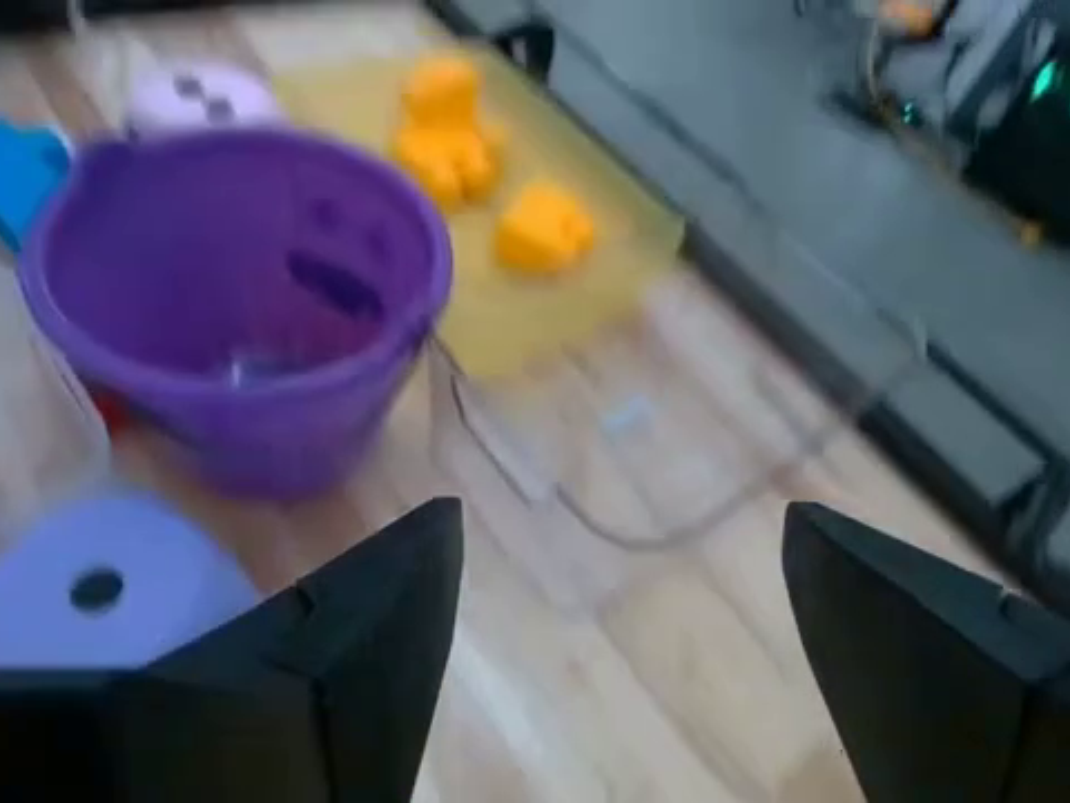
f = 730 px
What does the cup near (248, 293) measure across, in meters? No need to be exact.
Best guess: 0.16 meters.

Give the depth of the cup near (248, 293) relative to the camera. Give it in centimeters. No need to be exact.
Roughly 40 centimeters from the viewpoint.

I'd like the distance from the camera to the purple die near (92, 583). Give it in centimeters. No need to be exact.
Roughly 26 centimeters from the viewpoint.

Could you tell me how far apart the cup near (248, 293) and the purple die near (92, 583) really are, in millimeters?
Best guess: 187 millimeters.

